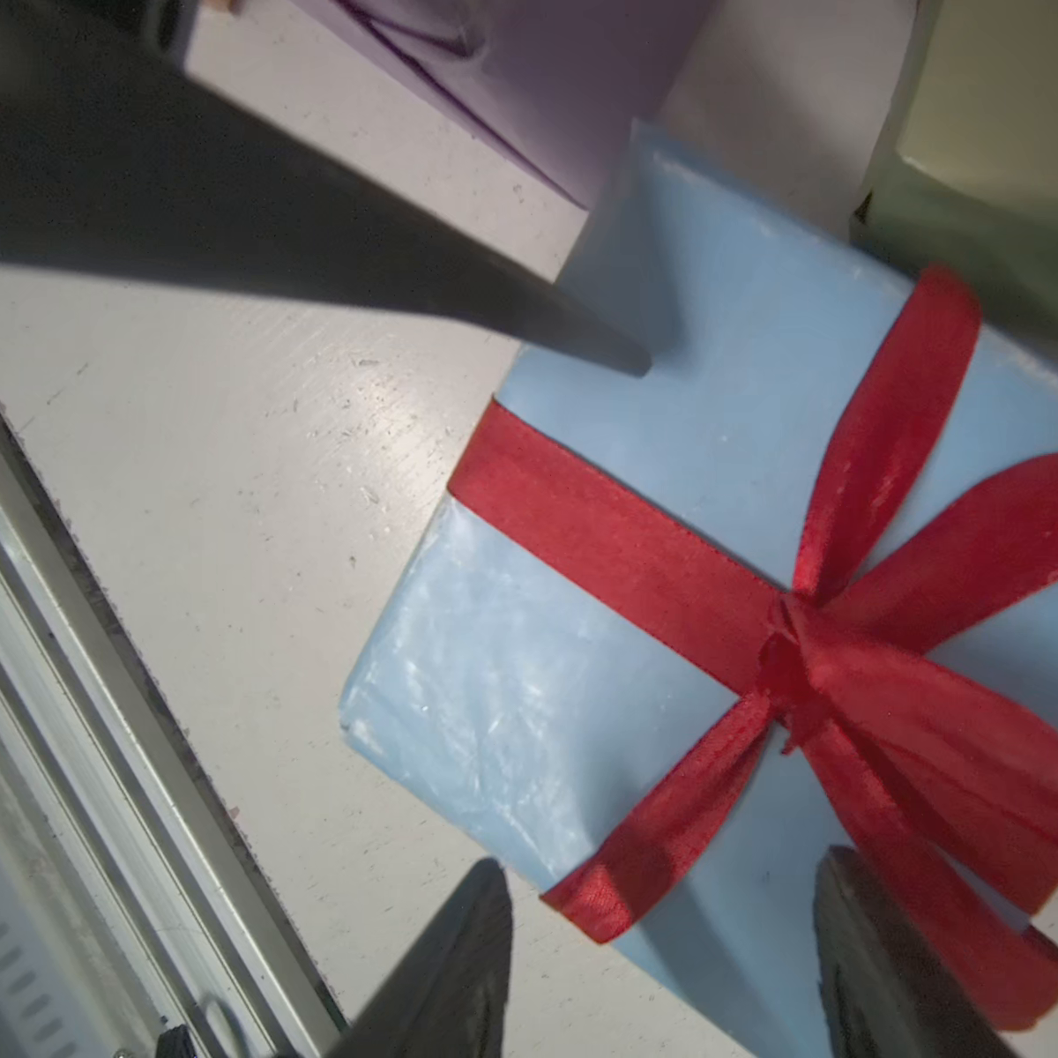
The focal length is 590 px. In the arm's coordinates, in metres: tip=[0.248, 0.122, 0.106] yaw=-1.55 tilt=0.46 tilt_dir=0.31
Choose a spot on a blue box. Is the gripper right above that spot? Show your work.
Blue box: at (526, 736)
Spot straight below the gripper: (628, 824)
Offset right in the image ≈ -0.022 m
Offset up in the image ≈ 0.013 m
Image right, in the arm's axes = (cos(yaw), sin(yaw)) = (cos(-1.55), sin(-1.55)) = (0.021, -1.000)
Image up, in the arm's axes = (-sin(yaw), cos(yaw)) = (1.000, 0.021)
Move = offset right × image right + offset up × image up = -0.022 × (0.021, -1.000) + 0.013 × (1.000, 0.021) = (0.013, 0.022) m
New position = tip + move = (0.248, 0.122) + (0.013, 0.022) = (0.261, 0.144) m
Length of the move = √(0.013² + 0.022²) = 0.026 m
Lined up (within 0.02 m)? 0.026 ≥ 0.02, so no
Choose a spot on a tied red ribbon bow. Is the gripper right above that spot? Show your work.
Tied red ribbon bow: at (944, 769)
Spot straight below the gripper: (628, 824)
Offset right in the image ≈ 0.053 m
Offset up in the image ≈ 0.017 m
Image right, in the arm's axes = (cos(yaw), sin(yaw)) = (cos(-1.55), sin(-1.55)) = (0.021, -1.000)
Image up, in the arm's axes = (-sin(yaw), cos(yaw)) = (1.000, 0.021)
Move = offset right × image right + offset up × image up = 0.053 × (0.021, -1.000) + 0.017 × (1.000, 0.021) = (0.018, -0.053) m
New position = tip + move = (0.248, 0.122) + (0.018, -0.053) = (0.266, 0.069) m
Length of the move = √(0.018² + (-0.053)²) = 0.056 m
Lined up (within 0.02 m)? 0.056 ≥ 0.02, so no
